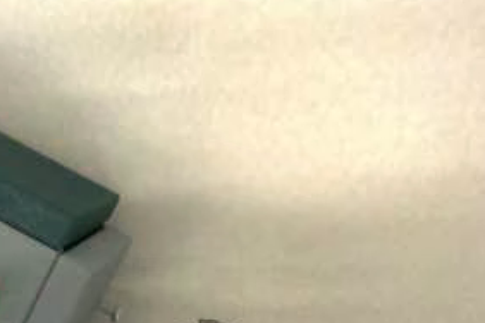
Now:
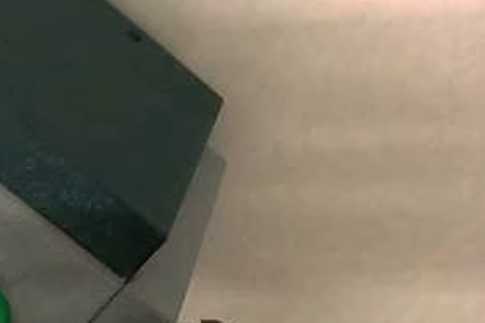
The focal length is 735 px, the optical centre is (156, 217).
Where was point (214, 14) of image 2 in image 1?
hidden
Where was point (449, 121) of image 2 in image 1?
[219, 301]
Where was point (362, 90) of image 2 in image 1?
[164, 279]
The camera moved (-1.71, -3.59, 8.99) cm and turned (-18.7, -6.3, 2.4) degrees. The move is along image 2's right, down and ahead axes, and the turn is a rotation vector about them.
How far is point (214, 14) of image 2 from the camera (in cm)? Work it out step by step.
Same point in image 1: hidden, so can't triangulate
Depth by eye ≈ 17.5 cm
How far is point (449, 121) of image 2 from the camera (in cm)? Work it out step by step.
Same point in image 1: (219, 301)
Lens distortion: small
Corrected for the turn = (219, 301) rotated by (18.7, 6.3, -2.4) degrees = (302, 53)
Parallax in x = 302 − 449 = -147 px
Pixels from centre = 302 − 156 = 146 px
Depth = (focal length × move right − pixels from centre × move ahead) / parallax = (735 × (-1.71) − 146 × 8.99) / (-147) = (-1256.85 − 1312.54) / (-147) = -2569.39 / (-147) = 17.5 cm
